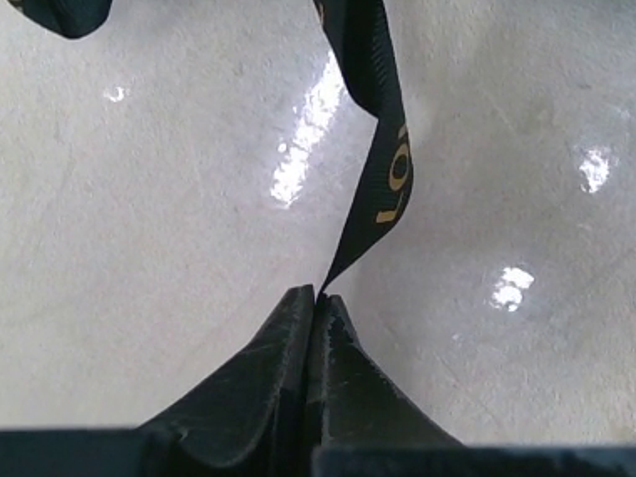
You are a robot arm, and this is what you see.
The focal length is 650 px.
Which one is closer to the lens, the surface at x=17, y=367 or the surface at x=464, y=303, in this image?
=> The surface at x=464, y=303.
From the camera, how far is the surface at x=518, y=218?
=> ~15.7 centimetres.
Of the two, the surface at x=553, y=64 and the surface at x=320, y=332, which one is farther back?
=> The surface at x=553, y=64.
